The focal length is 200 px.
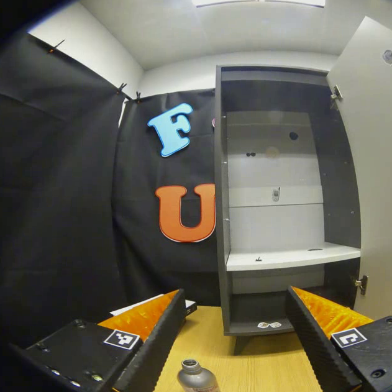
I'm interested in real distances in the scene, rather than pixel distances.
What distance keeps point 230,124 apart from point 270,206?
394 mm

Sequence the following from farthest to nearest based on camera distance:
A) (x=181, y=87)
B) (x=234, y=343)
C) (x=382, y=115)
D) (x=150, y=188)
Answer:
(x=181, y=87) → (x=150, y=188) → (x=234, y=343) → (x=382, y=115)

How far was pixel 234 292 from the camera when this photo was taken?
0.609 metres

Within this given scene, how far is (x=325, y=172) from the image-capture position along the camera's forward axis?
57.4 cm

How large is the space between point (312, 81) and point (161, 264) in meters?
1.017

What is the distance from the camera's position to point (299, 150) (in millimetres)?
655

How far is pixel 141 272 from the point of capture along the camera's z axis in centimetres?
92.6

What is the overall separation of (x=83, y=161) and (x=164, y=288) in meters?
0.793

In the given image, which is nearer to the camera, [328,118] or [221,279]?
[221,279]

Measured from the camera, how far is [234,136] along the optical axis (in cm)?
72.2

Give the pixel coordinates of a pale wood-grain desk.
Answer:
(266, 376)

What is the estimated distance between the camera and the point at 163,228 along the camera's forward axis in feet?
2.960

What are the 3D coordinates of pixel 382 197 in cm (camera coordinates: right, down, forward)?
(38.0, 0.0, 27.8)

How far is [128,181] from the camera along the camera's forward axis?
99.6 cm

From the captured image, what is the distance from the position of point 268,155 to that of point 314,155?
0.182 metres

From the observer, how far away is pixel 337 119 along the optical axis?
43.7 centimetres

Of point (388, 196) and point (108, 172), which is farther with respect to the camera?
point (108, 172)

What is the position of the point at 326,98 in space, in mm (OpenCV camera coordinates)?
(405, -381, 481)
